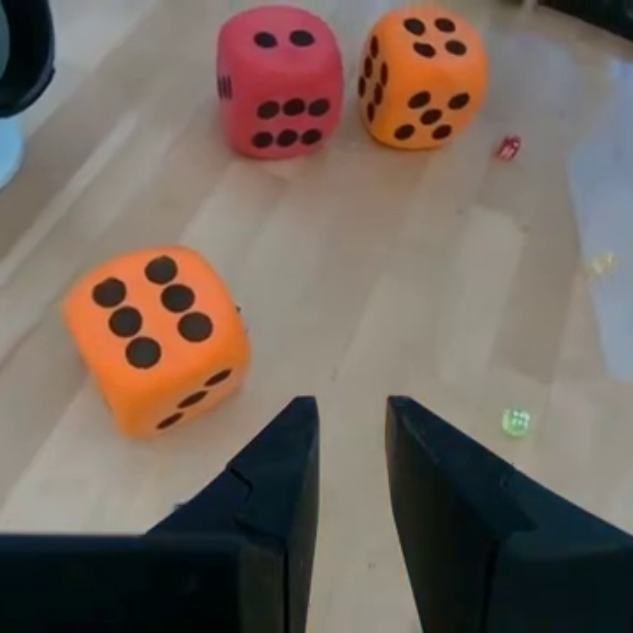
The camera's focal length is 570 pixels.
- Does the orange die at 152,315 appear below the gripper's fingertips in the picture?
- No
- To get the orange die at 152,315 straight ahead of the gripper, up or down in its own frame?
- Down
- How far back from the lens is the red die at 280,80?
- 0.415 m
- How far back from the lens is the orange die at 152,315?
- 0.309 m
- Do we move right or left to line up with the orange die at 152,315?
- Left
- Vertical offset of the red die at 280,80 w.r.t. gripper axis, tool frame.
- Up: 0.082 m
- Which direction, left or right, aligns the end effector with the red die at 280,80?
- Left
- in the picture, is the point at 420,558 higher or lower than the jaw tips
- Lower
